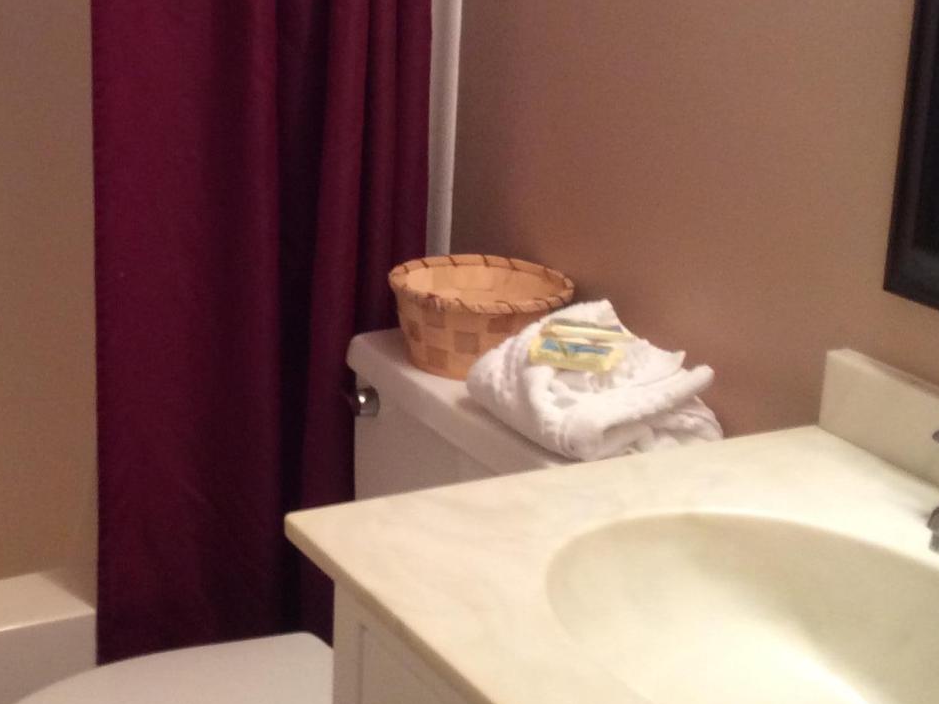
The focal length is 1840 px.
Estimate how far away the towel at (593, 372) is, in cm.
188.7
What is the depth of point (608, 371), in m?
1.842
